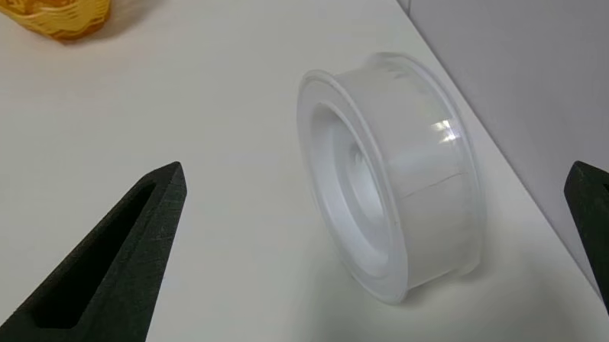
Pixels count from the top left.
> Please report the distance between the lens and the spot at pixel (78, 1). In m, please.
approx. 0.358 m
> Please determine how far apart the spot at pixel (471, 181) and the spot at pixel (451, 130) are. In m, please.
approx. 0.023 m
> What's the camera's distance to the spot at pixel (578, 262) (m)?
approx. 0.281 m
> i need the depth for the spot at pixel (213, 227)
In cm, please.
approx. 29.5 cm
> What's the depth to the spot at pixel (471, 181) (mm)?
approx. 197 mm
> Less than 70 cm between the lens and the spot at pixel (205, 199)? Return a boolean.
true
